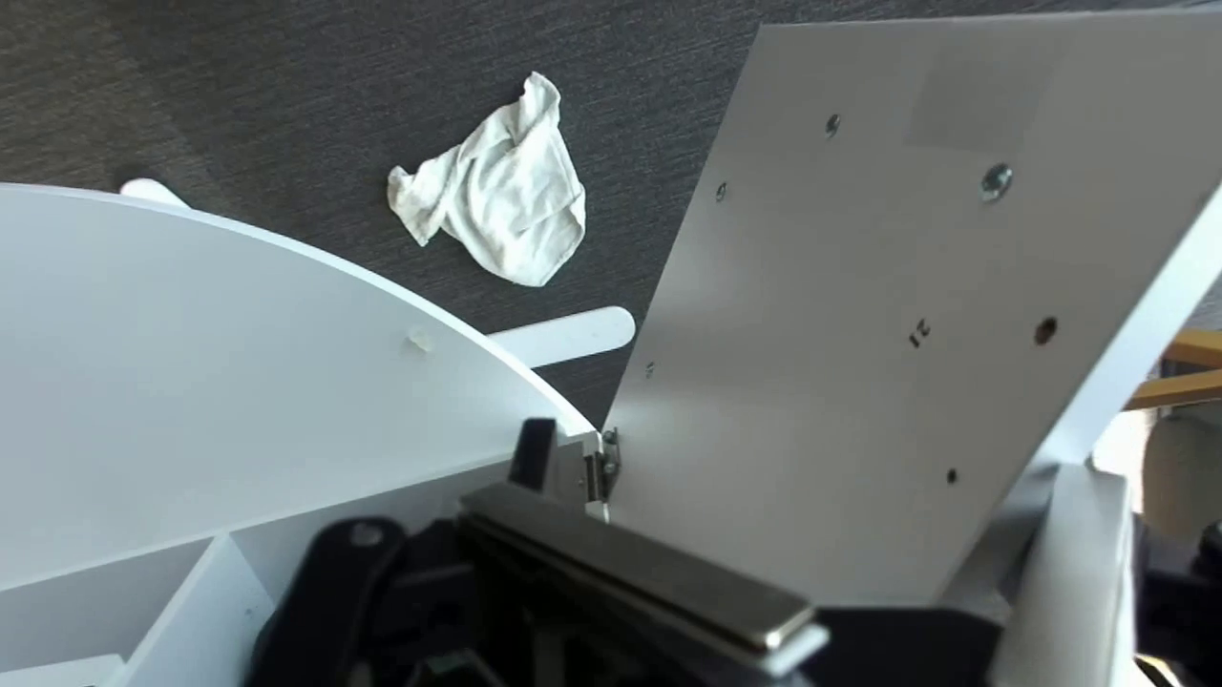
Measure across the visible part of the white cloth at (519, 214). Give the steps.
True size ≈ 26.7 cm
Edges: (467, 138), (558, 270)
Apparent size = √((558 − 467)² + (270 − 138)²) = 160 px
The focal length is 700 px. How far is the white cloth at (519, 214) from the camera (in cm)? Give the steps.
Depth = focal length × true size ÷ apparent size = 700 × 26.7 ÷ 160 = 116.8 cm
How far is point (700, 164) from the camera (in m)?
1.19
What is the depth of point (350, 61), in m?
1.10
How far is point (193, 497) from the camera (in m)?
0.52
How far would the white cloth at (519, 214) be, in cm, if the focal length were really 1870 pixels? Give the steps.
Depth = focal length × true size ÷ apparent size = 1870 × 26.7 ÷ 160 = 312.1 cm
